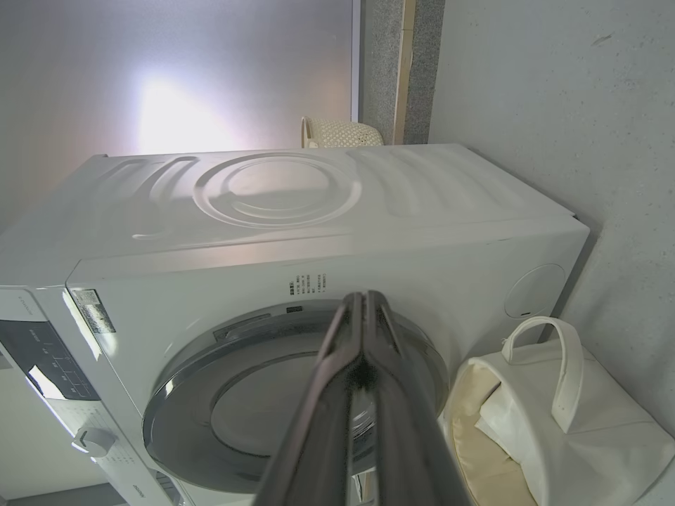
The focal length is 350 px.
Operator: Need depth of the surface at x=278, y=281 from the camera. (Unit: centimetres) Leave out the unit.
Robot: 40.4
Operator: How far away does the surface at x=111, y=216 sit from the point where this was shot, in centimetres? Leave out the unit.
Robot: 48.9
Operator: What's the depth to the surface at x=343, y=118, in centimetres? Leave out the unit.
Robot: 117.3
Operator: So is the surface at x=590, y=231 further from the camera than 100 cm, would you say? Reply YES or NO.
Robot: NO
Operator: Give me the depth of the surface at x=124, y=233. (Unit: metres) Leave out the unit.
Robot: 0.452
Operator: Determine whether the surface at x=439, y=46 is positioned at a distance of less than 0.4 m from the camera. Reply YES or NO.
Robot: NO
